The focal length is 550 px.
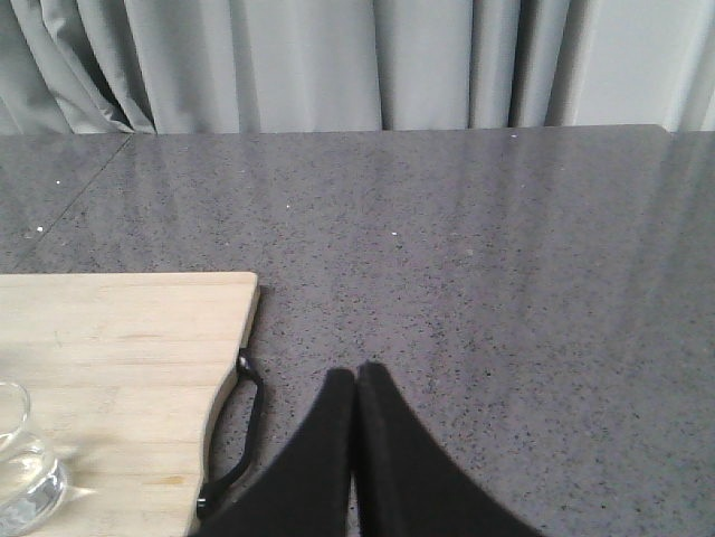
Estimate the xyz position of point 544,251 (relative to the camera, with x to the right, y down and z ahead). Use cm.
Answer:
(15.8, -0.5, 47.4)

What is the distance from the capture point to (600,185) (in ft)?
1.866

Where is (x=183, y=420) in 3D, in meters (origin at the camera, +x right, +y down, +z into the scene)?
(-0.102, 0.093, 0.314)

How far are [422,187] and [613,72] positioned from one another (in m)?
0.292

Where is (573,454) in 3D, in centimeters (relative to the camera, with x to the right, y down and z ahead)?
(11.9, 11.1, 31.0)

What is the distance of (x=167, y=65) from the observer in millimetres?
659

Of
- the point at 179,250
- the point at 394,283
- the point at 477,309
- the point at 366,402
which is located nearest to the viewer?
the point at 366,402

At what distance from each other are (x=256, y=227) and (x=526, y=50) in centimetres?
39.5

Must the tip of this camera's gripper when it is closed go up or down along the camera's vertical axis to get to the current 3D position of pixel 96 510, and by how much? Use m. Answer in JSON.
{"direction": "down", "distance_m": 0.093}

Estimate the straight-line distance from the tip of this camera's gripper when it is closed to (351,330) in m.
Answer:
0.281

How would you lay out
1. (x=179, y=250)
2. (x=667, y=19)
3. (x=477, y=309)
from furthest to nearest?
1. (x=667, y=19)
2. (x=179, y=250)
3. (x=477, y=309)

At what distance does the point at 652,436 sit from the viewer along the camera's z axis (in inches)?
12.53

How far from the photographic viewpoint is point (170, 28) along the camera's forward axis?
0.640 meters

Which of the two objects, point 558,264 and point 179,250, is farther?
point 179,250

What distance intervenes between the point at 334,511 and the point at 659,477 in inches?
11.67

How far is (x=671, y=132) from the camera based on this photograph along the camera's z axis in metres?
0.676

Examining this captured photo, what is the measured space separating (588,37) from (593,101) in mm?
79

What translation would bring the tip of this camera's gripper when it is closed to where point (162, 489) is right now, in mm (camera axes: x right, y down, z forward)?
(-102, 86, 162)

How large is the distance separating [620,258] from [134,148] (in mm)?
554

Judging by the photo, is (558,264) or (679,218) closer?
(558,264)

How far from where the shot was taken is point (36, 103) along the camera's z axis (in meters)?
0.690

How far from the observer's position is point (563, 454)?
310 mm

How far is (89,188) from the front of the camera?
0.586 m

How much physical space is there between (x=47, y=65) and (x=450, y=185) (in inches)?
19.60

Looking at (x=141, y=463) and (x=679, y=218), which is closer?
(x=141, y=463)

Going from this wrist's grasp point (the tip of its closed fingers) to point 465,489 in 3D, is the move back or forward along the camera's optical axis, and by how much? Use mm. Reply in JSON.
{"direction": "back", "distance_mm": 45}

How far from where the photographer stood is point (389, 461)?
7.9 centimetres
